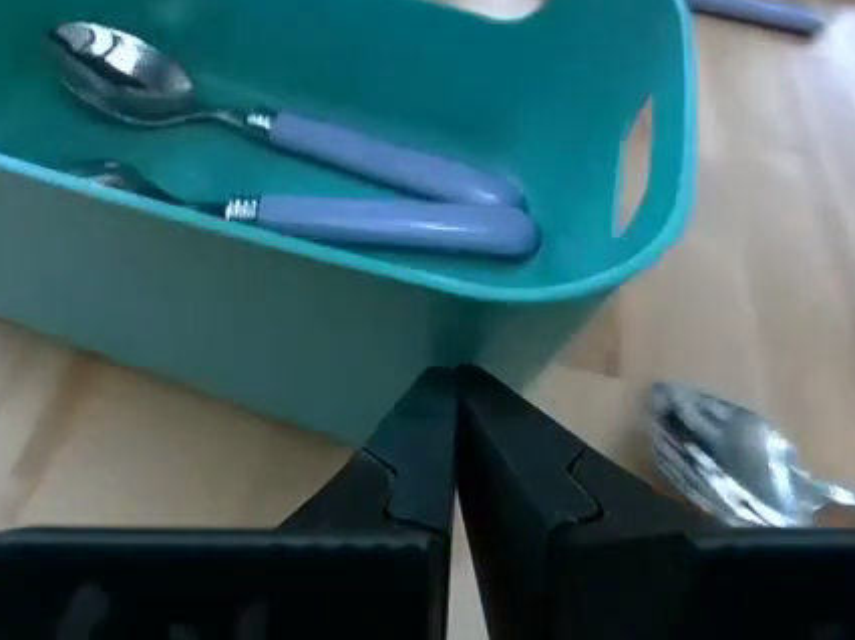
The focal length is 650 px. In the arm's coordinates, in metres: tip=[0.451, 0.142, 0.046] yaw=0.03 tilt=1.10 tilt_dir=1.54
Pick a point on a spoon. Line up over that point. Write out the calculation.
Spoon: pixel (123, 77)
Going straight down, the gripper lands at: (458, 398)
Gap right in the picture ≈ -0.096 m
Gap up in the picture ≈ 0.129 m
Picture right, in the arm's axes = (cos(yaw), sin(yaw)) = (cos(0.03), sin(0.03)) = (1.000, 0.030)
Picture up, in the arm's axes = (-sin(yaw), cos(yaw)) = (-0.030, 1.000)
Move = gap right × picture right + gap up × picture up = -0.096 × (1.000, 0.030) + 0.129 × (-0.030, 1.000) = (-0.100, 0.126) m
New position = tip + move = (0.451, 0.142) + (-0.100, 0.126) = (0.351, 0.268) m
Length of the move = √((-0.100)² + 0.126²) = 0.161 m
Already lined up (within 0.02 m)? 0.161 ≥ 0.02, so no
